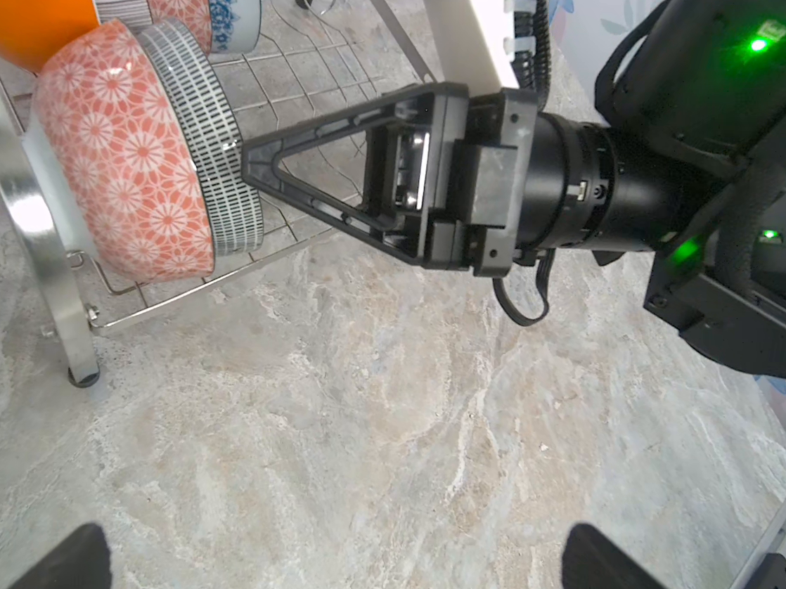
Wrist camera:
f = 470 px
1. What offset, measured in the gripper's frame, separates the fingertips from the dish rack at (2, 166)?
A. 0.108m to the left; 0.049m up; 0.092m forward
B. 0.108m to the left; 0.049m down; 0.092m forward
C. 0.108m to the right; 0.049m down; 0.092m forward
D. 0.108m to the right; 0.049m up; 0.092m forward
A. 0.108m to the left; 0.049m up; 0.092m forward
